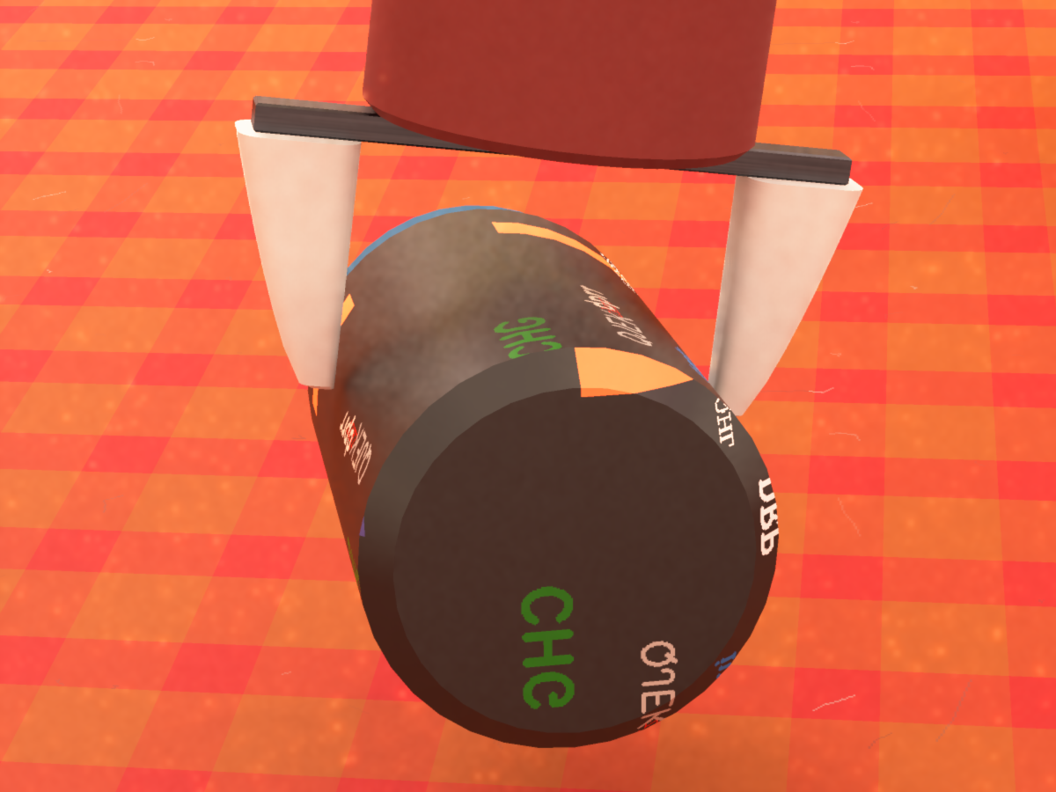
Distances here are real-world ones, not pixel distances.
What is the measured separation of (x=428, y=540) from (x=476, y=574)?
12mm

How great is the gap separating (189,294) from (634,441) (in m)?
0.377

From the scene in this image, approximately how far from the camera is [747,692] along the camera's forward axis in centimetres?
60.3

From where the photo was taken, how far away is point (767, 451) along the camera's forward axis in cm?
70.5

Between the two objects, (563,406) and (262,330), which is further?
(262,330)

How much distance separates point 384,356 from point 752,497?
83mm

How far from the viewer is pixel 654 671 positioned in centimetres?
47.4

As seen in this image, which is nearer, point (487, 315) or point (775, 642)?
point (487, 315)

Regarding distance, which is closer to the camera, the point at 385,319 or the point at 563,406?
the point at 563,406

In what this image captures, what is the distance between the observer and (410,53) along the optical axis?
0.481 m

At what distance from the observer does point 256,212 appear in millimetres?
500

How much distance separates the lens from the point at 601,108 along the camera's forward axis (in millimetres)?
470

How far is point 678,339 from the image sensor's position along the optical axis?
30.21 inches

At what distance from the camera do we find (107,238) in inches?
33.54

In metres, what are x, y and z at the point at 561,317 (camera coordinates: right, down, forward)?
(0.007, -0.015, 0.479)

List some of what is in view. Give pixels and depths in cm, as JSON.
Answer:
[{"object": "jar", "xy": [537, 484], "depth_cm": 45.9}]

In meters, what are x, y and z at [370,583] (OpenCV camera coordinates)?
(-0.029, 0.035, 0.464)

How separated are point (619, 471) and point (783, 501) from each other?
0.226m
